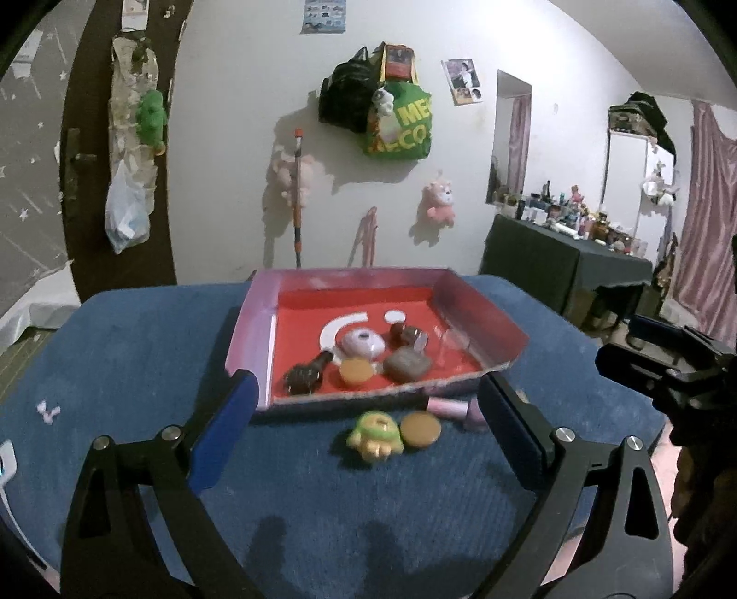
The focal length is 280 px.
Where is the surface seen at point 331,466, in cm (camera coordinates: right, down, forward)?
(-2.9, 14.5, 20.6)

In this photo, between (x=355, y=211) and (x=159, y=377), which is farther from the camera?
(x=355, y=211)

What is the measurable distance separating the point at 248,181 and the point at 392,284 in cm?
109.5

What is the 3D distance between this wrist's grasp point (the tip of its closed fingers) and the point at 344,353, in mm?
227

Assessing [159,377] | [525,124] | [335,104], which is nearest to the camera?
[159,377]

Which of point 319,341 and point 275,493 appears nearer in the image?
point 275,493

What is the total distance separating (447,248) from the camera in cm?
160.4

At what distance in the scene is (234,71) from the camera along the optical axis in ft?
3.056

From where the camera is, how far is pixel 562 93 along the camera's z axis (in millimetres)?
1265

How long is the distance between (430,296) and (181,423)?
1.350 ft

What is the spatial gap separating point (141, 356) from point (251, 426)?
0.203 meters

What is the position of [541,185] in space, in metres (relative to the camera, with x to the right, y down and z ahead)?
(1.180, -0.731, 1.557)

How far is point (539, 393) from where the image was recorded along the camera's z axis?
28.9 cm

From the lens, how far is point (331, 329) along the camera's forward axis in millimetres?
396

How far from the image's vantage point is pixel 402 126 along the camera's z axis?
1.093 m

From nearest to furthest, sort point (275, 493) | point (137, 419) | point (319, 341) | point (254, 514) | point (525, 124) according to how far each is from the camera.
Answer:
1. point (254, 514)
2. point (275, 493)
3. point (137, 419)
4. point (319, 341)
5. point (525, 124)

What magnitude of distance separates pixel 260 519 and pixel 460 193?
64.31 inches

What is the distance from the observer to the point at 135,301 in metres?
0.405

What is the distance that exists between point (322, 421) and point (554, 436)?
22.7 centimetres

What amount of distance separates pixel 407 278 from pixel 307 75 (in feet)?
3.961

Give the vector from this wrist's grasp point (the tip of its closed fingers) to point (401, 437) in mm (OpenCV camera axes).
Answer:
(32, 94, 102)

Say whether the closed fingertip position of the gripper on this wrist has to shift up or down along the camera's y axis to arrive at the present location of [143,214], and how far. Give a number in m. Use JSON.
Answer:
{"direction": "up", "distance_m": 0.310}

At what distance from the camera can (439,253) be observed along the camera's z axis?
1608mm

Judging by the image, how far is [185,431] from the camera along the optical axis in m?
0.064

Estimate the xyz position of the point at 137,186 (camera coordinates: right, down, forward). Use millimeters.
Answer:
(-764, -360, 669)

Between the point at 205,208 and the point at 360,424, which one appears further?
the point at 205,208

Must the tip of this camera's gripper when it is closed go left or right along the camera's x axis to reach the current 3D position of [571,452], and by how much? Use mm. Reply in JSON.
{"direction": "right", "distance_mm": 56}
